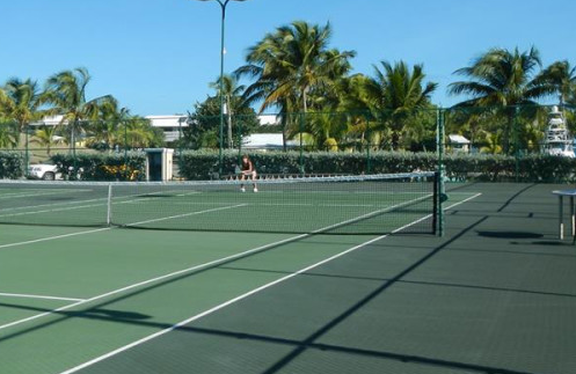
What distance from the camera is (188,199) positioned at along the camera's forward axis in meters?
22.8

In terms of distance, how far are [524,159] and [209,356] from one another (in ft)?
88.2

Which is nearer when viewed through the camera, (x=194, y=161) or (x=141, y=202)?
(x=141, y=202)

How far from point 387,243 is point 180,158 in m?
22.2

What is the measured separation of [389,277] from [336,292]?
1188 millimetres

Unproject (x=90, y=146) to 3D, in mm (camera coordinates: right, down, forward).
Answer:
(-12696, -2614, 50655)

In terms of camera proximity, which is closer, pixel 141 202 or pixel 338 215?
pixel 338 215

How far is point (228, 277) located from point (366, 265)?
76.7 inches

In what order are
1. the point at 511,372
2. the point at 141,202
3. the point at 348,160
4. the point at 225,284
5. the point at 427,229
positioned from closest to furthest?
the point at 511,372 → the point at 225,284 → the point at 427,229 → the point at 141,202 → the point at 348,160

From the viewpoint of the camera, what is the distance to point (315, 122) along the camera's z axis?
1392 inches

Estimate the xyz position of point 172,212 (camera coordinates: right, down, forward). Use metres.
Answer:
(-2.73, 0.60, 18.66)

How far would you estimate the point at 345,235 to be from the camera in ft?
45.0

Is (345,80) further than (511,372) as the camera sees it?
Yes

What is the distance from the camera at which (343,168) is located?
107 feet

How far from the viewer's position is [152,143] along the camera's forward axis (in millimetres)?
53865

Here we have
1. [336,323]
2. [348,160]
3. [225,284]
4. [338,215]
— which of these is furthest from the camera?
[348,160]

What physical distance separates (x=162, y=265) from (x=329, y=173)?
22.6m

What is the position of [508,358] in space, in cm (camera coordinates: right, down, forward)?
(160, 125, 589)

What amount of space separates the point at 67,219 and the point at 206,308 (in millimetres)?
10388

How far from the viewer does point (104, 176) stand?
1348 inches

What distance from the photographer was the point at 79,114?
51.7 m

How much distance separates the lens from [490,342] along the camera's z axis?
6.34 metres

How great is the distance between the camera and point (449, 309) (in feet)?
24.8
